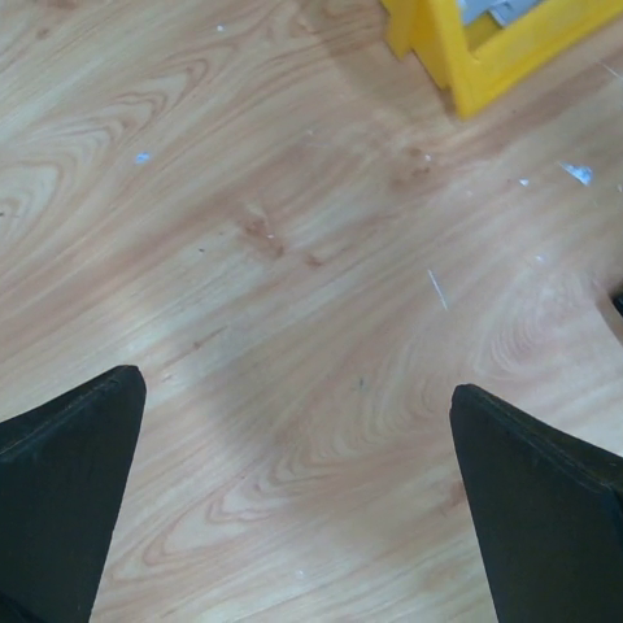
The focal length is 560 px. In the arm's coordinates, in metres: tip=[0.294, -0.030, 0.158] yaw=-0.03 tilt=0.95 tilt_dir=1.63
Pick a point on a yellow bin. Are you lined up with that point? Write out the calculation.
Yellow bin: pixel (479, 57)
Going straight down, the gripper lands at: (321, 374)
Offset right in the picture ≈ 0.071 m
Offset up in the picture ≈ 0.143 m
Picture right, in the arm's axes = (cos(yaw), sin(yaw)) = (cos(-0.03), sin(-0.03)) = (1.000, -0.030)
Picture up, in the arm's axes = (-sin(yaw), cos(yaw)) = (0.030, 1.000)
Move = offset right * picture right + offset up * picture up = 0.071 * (1.000, -0.030) + 0.143 * (0.030, 1.000) = (0.075, 0.141) m
Goal = tip + move = (0.294, -0.030) + (0.075, 0.141) = (0.369, 0.111) m
Distance to move = sqrt(0.075^2 + 0.141^2) = 0.160 m
Lined up (within 0.02 m)? 0.160 >= 0.02, so no
